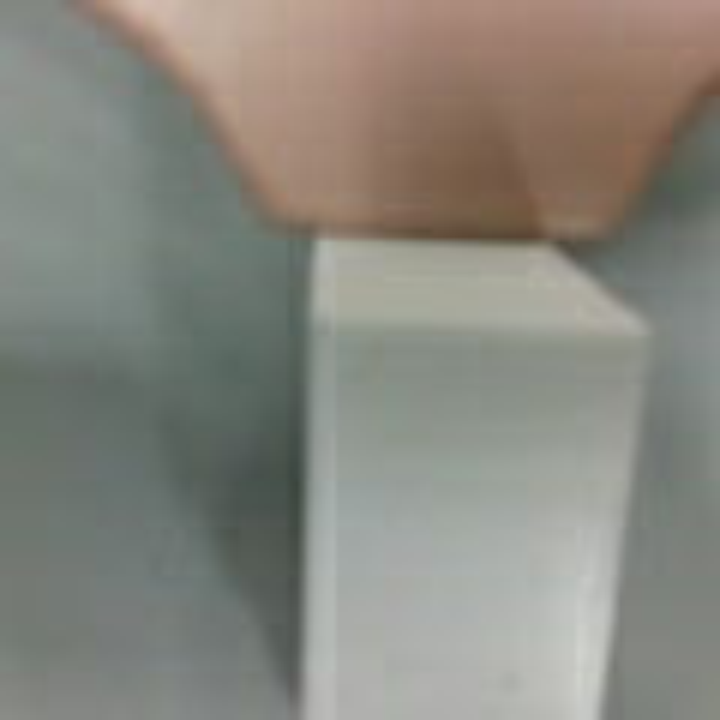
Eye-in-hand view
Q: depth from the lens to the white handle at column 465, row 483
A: It's roughly 5.4 cm from the lens.
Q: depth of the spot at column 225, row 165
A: It's roughly 8.9 cm from the lens.
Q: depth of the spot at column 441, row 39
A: It's roughly 7.0 cm from the lens.
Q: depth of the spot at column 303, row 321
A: It's roughly 9.4 cm from the lens.
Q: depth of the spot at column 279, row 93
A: It's roughly 7.1 cm from the lens.
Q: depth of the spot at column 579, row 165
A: It's roughly 7.3 cm from the lens.
